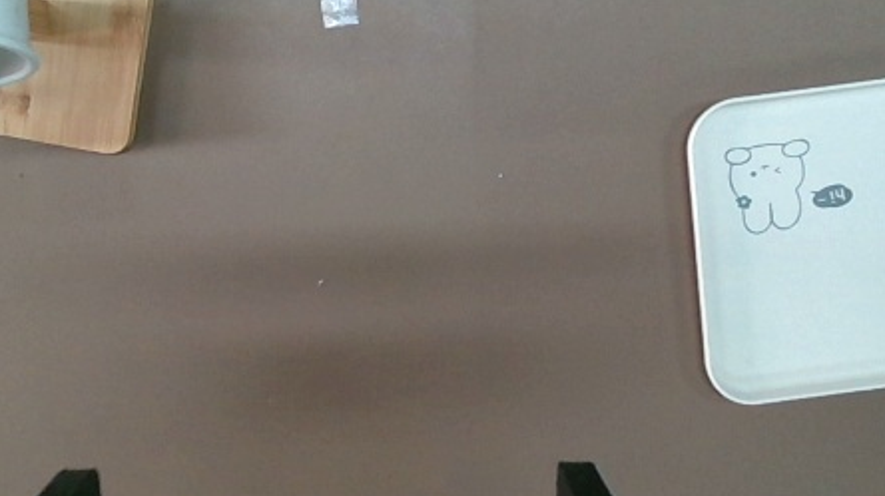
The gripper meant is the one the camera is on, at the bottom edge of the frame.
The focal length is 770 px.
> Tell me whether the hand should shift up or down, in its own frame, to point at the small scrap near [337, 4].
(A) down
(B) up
(B) up
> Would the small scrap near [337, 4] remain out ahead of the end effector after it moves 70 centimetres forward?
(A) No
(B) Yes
(A) No
